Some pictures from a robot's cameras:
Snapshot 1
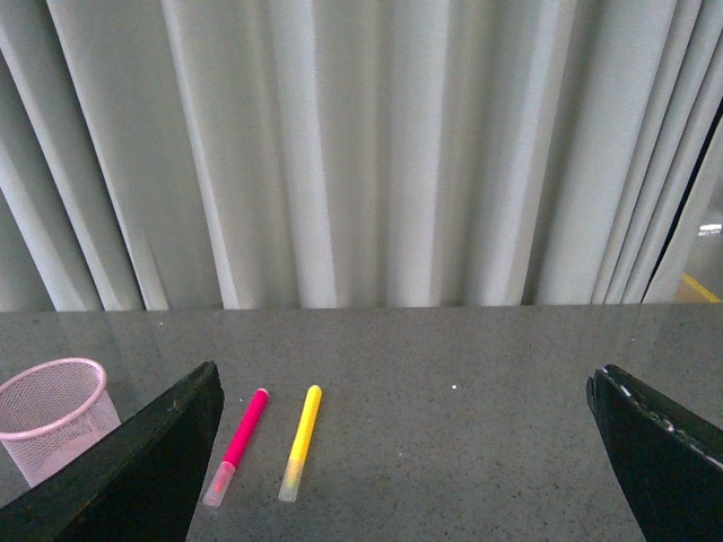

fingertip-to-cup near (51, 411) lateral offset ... Left by 0.292 m
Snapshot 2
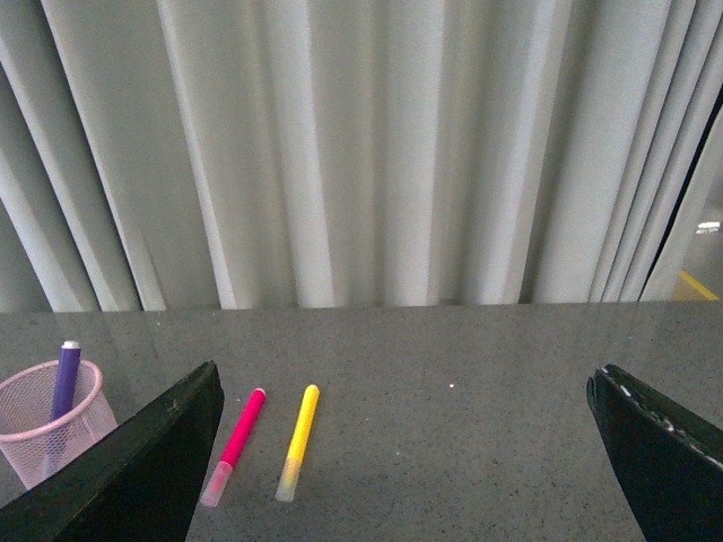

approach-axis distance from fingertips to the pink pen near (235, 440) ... 0.219 m
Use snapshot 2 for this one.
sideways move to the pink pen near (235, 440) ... Left by 0.131 m
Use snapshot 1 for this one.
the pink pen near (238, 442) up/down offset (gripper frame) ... Down by 0.286 m
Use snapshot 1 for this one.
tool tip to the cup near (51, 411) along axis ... 0.213 m
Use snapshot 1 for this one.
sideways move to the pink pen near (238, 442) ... Left by 0.128 m
